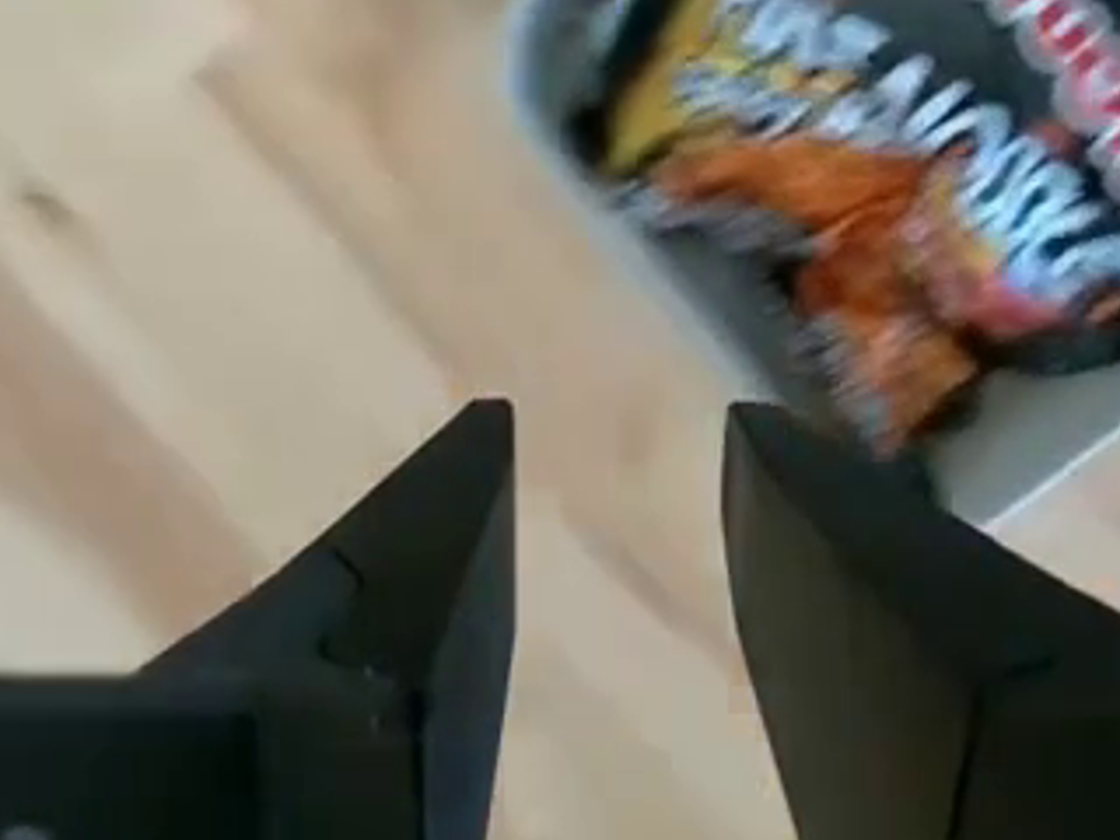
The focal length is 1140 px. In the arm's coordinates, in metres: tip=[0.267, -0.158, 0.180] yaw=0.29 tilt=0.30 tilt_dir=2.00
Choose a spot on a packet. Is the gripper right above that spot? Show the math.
Packet: at (873, 12)
Spot straight below the gripper: (589, 283)
Gap right in the picture ≈ 0.047 m
Gap up in the picture ≈ 0.056 m
Picture right, in the arm's axes = (cos(yaw), sin(yaw)) = (cos(0.29), sin(0.29)) = (0.958, 0.286)
Picture up, in the arm's axes = (-sin(yaw), cos(yaw)) = (-0.286, 0.958)
Move = gap right × picture right + gap up × picture up = 0.047 × (0.958, 0.286) + 0.056 × (-0.286, 0.958) = (0.029, 0.067) m
Goal = tip + move = (0.267, -0.158) + (0.029, 0.067) = (0.296, -0.091) m
Length of the move = √(0.029² + 0.067²) = 0.073 m
Lined up (within 0.02 m)? 0.073 ≥ 0.02, so no
